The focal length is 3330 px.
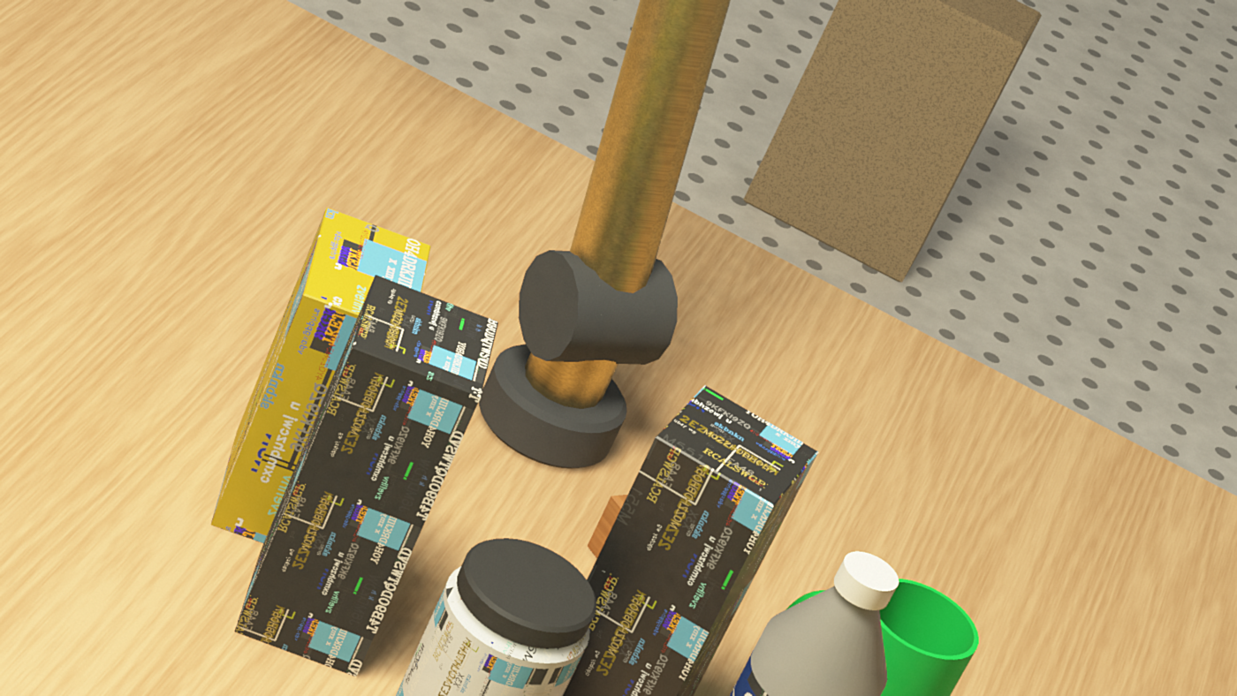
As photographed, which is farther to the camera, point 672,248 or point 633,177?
point 672,248

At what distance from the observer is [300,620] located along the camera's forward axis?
1.752m

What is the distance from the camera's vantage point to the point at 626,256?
1.954 meters

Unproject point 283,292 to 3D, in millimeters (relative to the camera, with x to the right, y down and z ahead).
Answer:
(-206, -34, 2050)

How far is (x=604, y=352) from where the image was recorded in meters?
1.973

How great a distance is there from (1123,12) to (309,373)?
3.068 meters

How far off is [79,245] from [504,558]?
16.88 inches

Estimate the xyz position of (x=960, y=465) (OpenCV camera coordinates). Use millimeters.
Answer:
(225, 77, 2193)

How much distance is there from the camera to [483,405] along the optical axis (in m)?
2.015

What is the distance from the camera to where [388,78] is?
2328mm

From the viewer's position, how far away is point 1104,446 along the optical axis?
228.8 cm

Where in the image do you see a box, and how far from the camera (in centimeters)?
(368,475), 170.3 centimeters

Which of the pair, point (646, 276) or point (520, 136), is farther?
point (520, 136)

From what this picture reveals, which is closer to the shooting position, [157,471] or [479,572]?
[479,572]

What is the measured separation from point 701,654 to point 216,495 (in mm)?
298

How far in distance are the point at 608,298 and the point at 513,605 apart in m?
0.318

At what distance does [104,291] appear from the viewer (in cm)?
197.6

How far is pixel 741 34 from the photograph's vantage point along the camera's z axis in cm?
413.5
